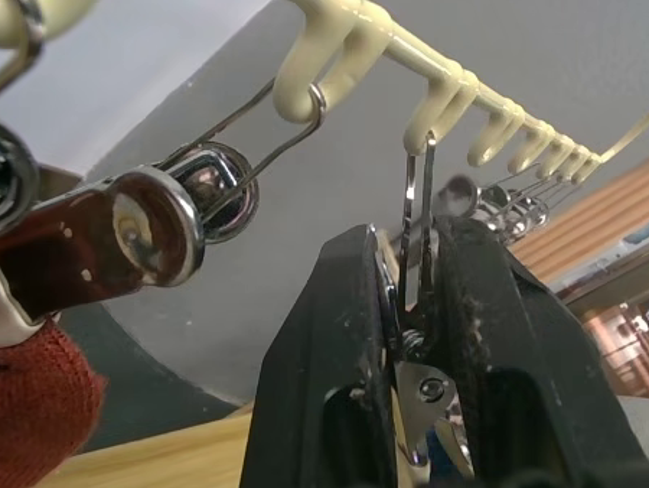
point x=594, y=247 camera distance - 429 mm.
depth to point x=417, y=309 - 93 mm.
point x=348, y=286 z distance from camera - 81 mm.
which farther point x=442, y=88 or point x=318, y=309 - Point x=442, y=88.
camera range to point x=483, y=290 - 73 mm.
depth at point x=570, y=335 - 69 mm.
